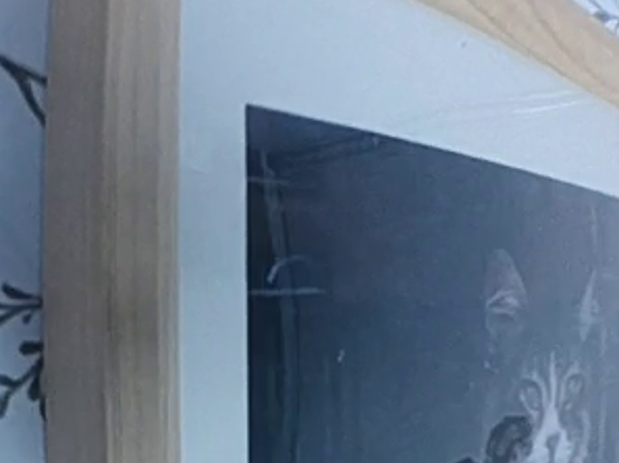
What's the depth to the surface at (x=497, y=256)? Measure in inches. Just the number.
9.3
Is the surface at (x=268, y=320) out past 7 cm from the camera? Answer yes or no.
yes
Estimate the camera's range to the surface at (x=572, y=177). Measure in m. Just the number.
0.287
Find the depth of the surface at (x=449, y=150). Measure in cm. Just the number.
22.2
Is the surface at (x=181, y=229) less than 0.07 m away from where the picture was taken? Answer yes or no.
no
